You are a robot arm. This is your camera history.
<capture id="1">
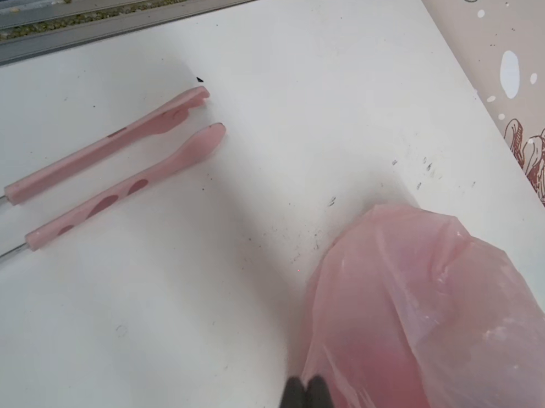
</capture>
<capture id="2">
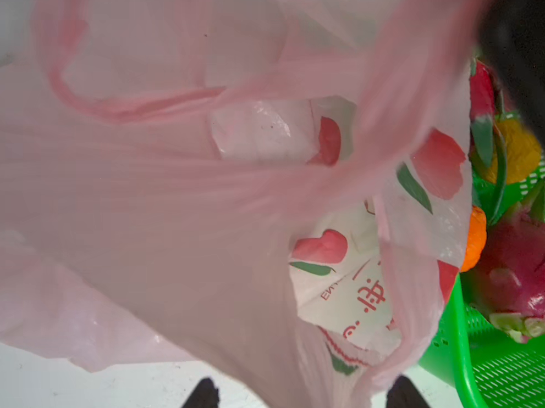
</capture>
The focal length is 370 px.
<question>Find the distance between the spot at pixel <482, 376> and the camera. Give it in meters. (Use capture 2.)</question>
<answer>The spot at pixel <482, 376> sits about 0.347 m away.</answer>
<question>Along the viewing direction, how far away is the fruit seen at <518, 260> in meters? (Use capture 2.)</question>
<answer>Its depth is about 0.324 m.</answer>
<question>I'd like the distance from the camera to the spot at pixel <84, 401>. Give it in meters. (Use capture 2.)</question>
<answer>0.252 m or so.</answer>
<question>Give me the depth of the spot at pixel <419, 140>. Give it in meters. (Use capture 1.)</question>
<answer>Somewhere near 0.426 m.</answer>
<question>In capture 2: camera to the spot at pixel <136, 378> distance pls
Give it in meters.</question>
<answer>Close to 0.265 m.</answer>
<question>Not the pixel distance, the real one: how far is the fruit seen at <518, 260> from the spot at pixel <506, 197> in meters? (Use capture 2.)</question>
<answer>0.125 m or so.</answer>
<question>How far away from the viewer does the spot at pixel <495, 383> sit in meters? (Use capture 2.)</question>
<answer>It's roughly 0.333 m from the lens.</answer>
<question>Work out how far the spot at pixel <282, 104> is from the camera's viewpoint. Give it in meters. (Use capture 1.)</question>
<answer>Roughly 0.331 m from the viewpoint.</answer>
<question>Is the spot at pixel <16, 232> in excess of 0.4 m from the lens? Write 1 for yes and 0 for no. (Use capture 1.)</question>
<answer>0</answer>
